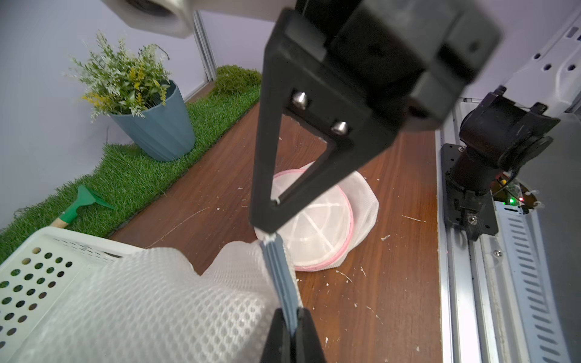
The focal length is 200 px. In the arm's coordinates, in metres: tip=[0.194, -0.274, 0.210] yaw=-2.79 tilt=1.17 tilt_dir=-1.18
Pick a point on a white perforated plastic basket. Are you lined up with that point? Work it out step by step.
White perforated plastic basket: at (57, 256)
Going straight down, the gripper lands at: (291, 313)
Error right in the image ≈ -0.356 m
Error up in the image ≈ 0.108 m
Image right, in the arm's axes = (cos(yaw), sin(yaw)) = (cos(-2.79), sin(-2.79)) = (-0.939, -0.344)
Image up, in the arm's axes = (-sin(yaw), cos(yaw)) = (0.344, -0.939)
Move = error right × image right + error up × image up = -0.356 × (-0.939, -0.344) + 0.108 × (0.344, -0.939) = (0.371, 0.021) m
Goal = tip + move = (0.194, -0.274) + (0.371, 0.021) = (0.565, -0.253) m
Distance to move = √(0.371² + 0.021²) = 0.372 m
Lined up (within 0.02 m)? 0.372 ≥ 0.02, so no
